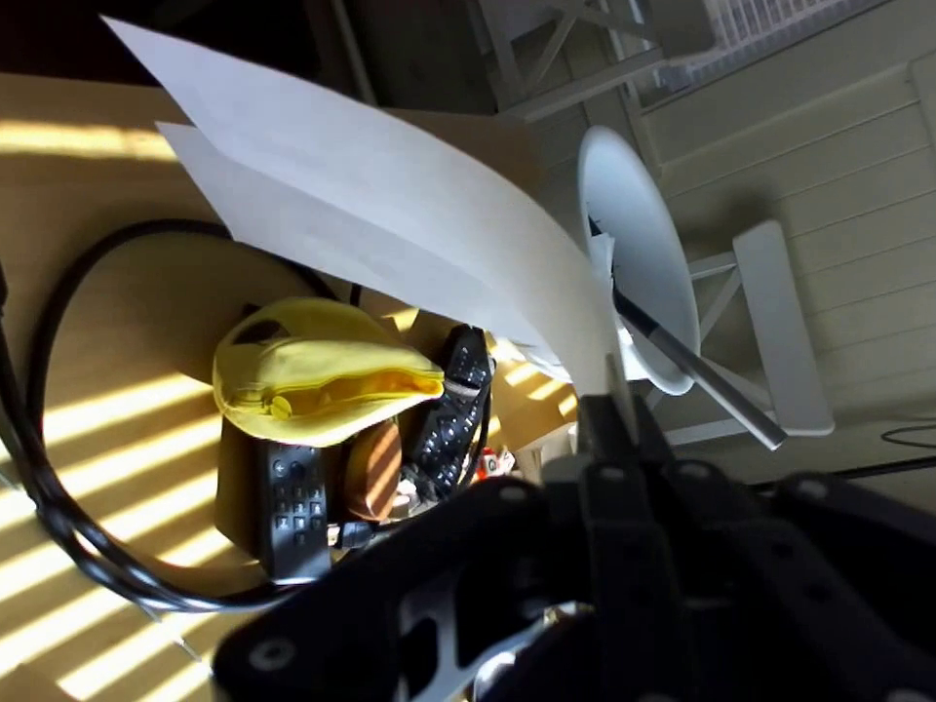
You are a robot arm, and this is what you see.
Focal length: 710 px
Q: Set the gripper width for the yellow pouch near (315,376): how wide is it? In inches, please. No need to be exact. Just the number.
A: 4
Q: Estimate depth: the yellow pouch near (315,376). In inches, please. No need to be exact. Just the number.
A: 17
